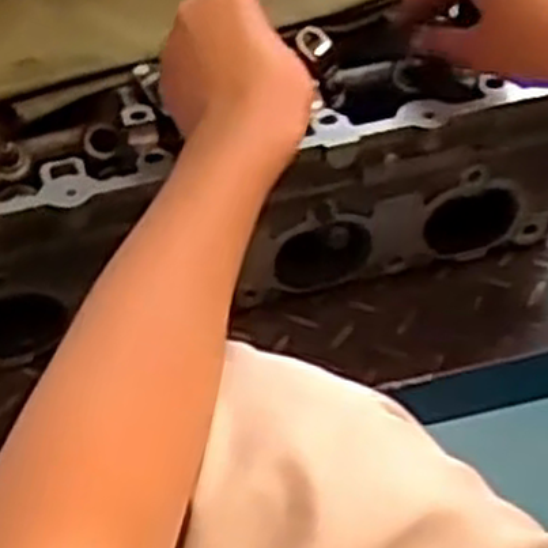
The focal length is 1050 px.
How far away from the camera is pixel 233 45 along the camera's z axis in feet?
1.58

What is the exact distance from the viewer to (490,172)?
24.33 inches

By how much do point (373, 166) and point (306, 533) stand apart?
26.7 cm

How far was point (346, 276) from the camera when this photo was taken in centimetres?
63.3

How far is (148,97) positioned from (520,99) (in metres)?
0.20

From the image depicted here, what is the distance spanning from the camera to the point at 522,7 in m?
0.52

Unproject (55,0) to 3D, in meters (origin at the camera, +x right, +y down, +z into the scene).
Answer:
(-0.138, -0.173, 0.651)

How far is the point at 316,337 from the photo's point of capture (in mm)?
614

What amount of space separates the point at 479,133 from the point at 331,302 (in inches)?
5.19

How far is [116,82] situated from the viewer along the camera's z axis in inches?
22.84

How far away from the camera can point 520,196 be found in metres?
0.64

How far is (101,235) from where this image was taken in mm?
549

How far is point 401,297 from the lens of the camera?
0.64 metres

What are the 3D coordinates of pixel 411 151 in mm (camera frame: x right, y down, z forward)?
(71, -64, 554)

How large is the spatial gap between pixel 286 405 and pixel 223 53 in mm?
185

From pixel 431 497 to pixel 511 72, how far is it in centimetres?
26.4

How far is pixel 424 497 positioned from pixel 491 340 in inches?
10.69

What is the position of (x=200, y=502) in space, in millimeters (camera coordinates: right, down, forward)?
(-24, 74, 339)
